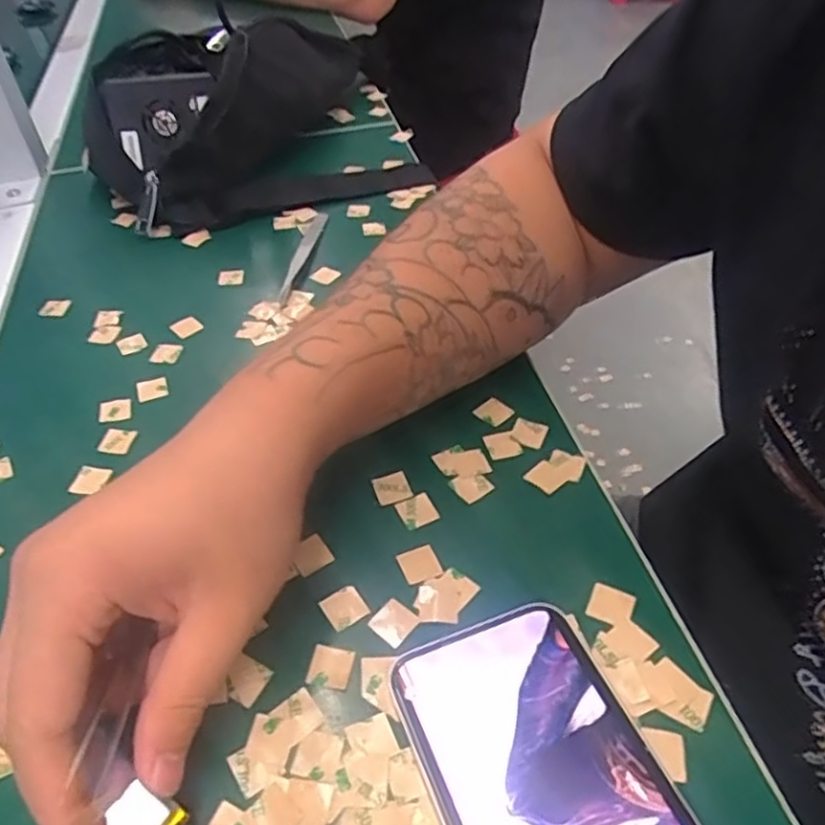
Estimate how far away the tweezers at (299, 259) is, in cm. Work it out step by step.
Edge pixels: (322, 212), (279, 305)
True size across the line of sight ≈ 6.7 cm
Size in the image = √((322 − 279)² + (305 − 212)²) = 102 px
Focal length ≈ 670 px
Depth = focal length × true size / size in the image = 670 × 6.7 / 102 = 44.0 cm
